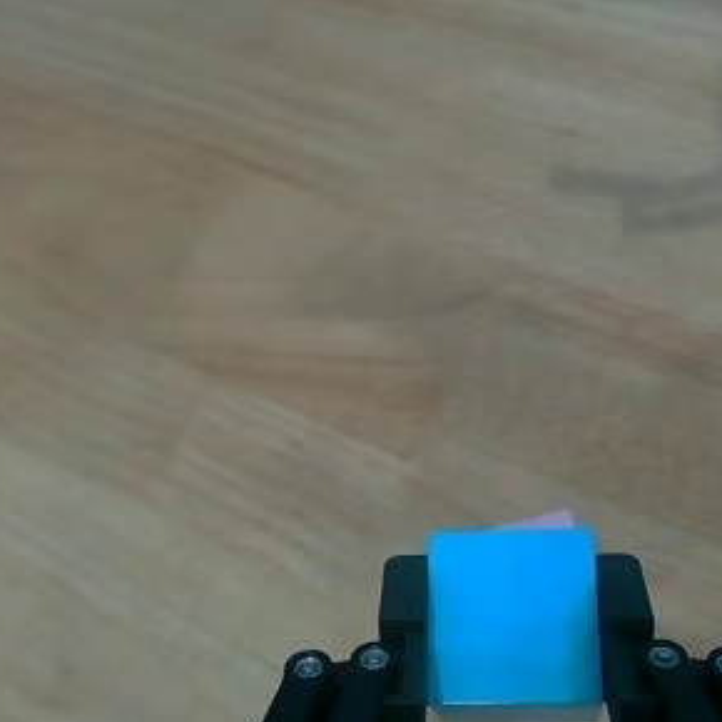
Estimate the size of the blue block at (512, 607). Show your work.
True size ≈ 2.9 cm
Edges: (511, 530), (515, 702)
Size in the image = √((515 − 511)² + (702 − 530)²) = 172 px
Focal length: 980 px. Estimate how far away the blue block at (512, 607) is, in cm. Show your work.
Distance from the camera = focal length × true size / size in the image = 980 × 2.9 / 172 = 16.5 cm
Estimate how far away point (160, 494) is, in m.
0.30
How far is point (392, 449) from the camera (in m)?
0.30
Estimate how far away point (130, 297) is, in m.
0.34
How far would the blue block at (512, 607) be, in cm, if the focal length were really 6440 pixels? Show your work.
Distance from the camera = focal length × true size / size in the image = 6440 × 2.9 / 172 = 108.6 cm
